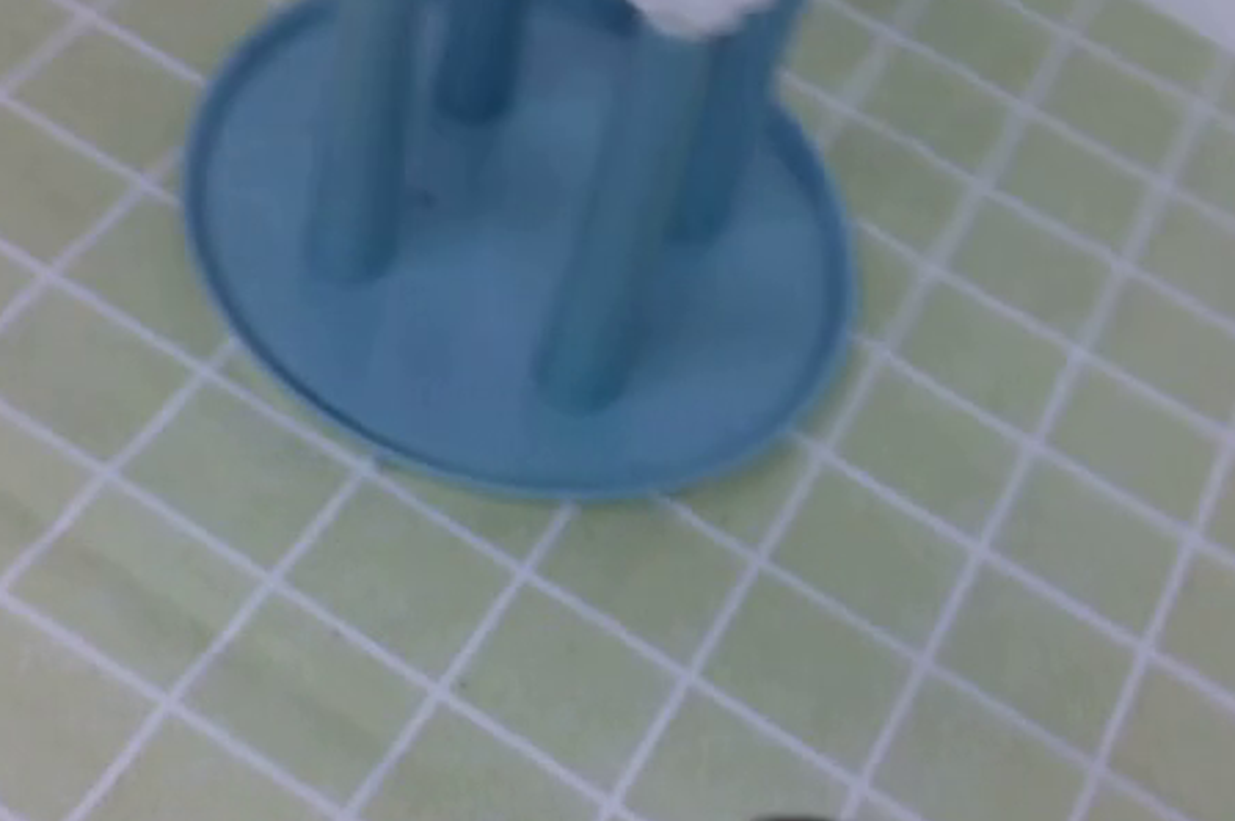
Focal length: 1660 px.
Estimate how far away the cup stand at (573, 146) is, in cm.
49.0
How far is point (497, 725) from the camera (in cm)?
39.6
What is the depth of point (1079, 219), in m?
0.52
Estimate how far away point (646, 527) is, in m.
0.43
